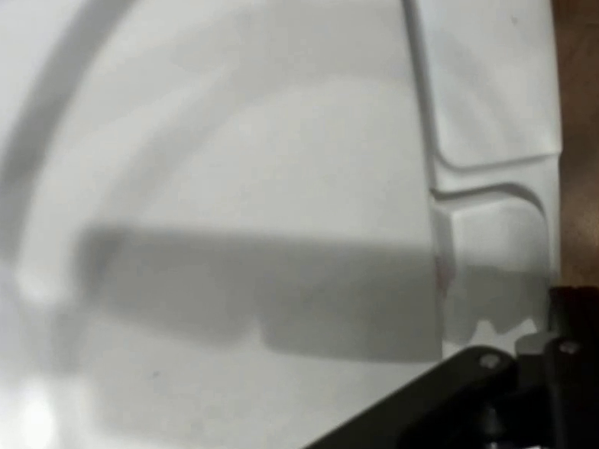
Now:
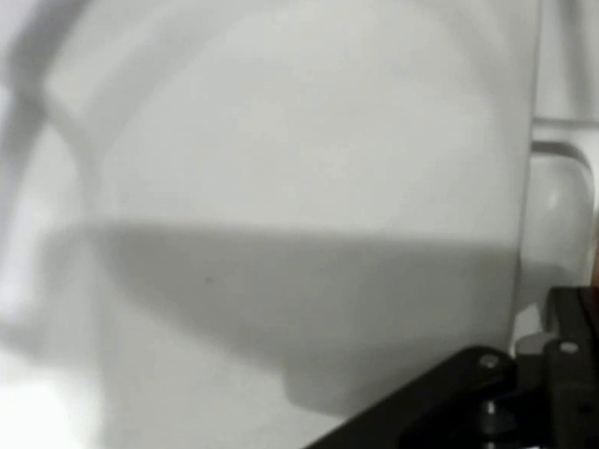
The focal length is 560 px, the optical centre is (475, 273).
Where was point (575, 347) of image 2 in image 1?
on the gripper
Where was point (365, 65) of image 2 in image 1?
[271, 158]
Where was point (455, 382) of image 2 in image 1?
on the gripper
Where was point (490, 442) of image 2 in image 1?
on the gripper
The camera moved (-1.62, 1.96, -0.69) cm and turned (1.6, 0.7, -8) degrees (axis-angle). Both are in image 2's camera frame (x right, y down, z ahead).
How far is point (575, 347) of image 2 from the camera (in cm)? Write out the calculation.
Match in image 1: it moves with the camera, so can't triangulate
Estimated depth ≈ 12.9 cm
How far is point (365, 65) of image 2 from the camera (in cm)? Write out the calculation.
Match in image 1: (271, 158)
Lens distortion: small
Corrected for the turn = (271, 158) rotated by (-1.6, -0.7, 8) degrees = (281, 146)
Shift in x = 281 - 365 = -84 px
Pixels from centre = 281 - 475 = -194 px
Depth = (focal length · move right - pixels from centre · move ahead) / shift = (560 · (-1.62) - (-194) · (-0.69)) / (-84) = (-907.2 - 133.86) / (-84) = -1041.06 / (-84) = 12.4 cm
